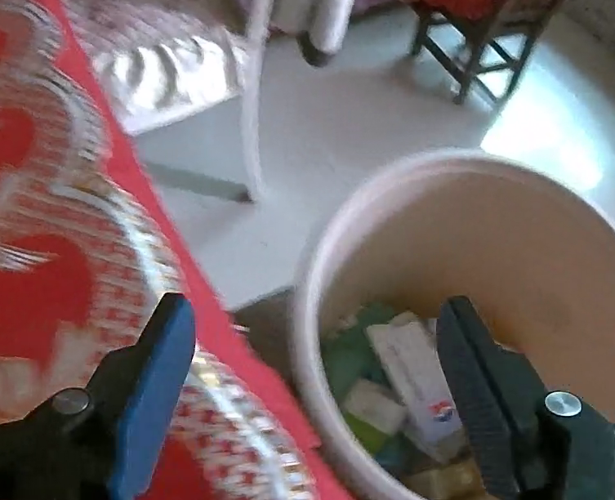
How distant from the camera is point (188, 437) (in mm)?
191

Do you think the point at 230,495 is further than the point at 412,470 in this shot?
No

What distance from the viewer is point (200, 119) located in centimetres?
124.9

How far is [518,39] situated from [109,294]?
168.3 centimetres

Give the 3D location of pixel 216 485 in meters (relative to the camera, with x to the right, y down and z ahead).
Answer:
(-0.036, 0.094, 0.183)

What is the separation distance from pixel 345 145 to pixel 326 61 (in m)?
0.454

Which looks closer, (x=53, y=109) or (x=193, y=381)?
(x=193, y=381)

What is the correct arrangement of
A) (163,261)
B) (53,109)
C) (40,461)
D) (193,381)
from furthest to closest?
(53,109) → (163,261) → (193,381) → (40,461)

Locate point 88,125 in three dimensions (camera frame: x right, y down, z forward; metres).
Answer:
(-0.128, -0.069, 0.267)

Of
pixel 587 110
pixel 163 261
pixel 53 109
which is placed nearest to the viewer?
pixel 163 261

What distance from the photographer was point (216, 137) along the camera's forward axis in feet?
4.030

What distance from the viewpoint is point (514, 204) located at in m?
0.373

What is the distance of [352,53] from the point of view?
4.847ft

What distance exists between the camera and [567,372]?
0.400 metres

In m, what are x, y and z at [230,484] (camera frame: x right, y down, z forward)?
(-0.030, 0.094, 0.184)

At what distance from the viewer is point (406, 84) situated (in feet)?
4.726

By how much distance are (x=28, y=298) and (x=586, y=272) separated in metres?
0.388

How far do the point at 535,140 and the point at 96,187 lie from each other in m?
1.453

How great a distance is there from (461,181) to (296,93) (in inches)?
42.13

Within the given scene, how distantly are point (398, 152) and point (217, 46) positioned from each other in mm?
667

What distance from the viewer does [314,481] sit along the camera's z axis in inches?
7.95

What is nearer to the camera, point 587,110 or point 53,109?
point 53,109

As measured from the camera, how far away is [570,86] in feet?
5.228
